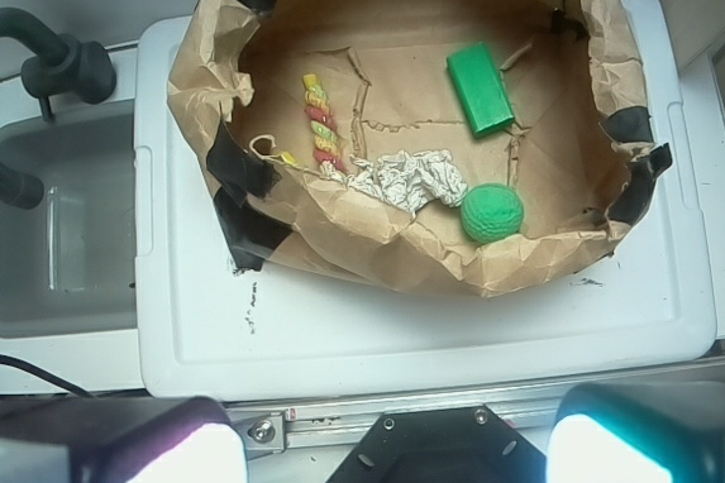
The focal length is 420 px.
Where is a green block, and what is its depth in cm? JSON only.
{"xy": [480, 89], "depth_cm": 29.3}
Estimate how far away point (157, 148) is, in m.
0.30
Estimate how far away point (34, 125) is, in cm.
32.0
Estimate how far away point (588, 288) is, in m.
0.29
